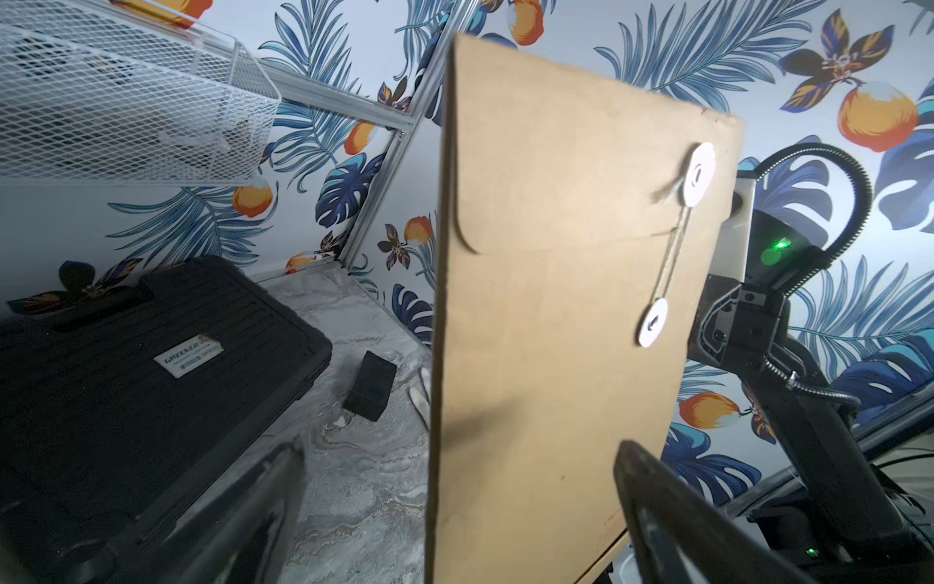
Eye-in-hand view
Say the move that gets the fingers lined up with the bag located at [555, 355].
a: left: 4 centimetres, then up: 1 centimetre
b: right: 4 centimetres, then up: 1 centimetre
b: right: 4 centimetres, then up: 1 centimetre
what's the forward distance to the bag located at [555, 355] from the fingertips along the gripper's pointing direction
3 centimetres
